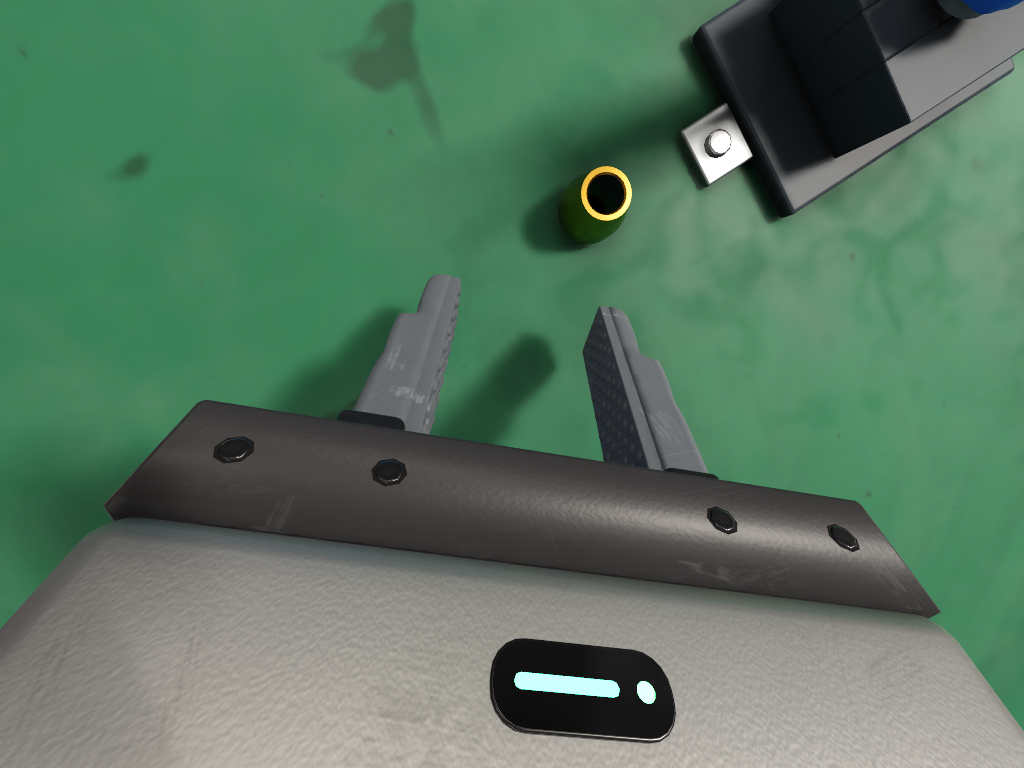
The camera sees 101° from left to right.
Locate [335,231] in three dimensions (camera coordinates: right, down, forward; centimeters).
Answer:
(-6.8, -5.9, 16.3)

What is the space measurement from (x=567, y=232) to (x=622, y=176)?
0.029 metres

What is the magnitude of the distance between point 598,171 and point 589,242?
28 mm

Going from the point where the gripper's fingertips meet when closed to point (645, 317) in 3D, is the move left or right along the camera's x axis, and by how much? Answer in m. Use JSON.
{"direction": "right", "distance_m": 0.051}

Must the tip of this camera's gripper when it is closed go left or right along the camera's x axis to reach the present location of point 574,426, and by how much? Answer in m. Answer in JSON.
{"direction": "right", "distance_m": 0.022}

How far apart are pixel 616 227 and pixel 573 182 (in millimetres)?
23

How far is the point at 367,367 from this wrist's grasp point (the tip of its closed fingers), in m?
0.068

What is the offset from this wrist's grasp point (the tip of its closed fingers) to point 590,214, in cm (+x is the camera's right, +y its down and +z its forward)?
(2.3, -3.5, -0.2)

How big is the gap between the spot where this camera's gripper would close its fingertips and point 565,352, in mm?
34

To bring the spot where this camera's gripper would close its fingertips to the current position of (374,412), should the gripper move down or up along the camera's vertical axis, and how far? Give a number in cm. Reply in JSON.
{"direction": "down", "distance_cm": 3.0}

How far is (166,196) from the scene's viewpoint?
0.513 ft

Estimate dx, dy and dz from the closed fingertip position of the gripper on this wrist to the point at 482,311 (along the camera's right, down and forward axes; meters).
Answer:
(-0.017, -0.005, 0.021)

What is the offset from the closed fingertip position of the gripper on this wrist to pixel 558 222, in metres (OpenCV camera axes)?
(0.014, -0.041, 0.020)

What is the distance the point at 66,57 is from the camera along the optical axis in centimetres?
14.8

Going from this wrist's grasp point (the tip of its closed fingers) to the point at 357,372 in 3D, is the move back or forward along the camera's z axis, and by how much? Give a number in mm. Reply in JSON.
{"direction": "forward", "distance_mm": 20}

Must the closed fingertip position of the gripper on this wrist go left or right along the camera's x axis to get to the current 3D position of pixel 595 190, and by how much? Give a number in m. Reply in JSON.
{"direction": "right", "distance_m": 0.028}

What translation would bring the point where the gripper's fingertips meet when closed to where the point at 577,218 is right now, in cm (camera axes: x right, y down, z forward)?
(1.9, -3.6, 0.4)

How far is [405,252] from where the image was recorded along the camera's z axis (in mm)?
167

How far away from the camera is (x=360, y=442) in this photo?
6.3 centimetres

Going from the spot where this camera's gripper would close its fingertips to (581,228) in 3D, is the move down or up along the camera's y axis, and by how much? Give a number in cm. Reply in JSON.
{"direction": "up", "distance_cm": 3.4}
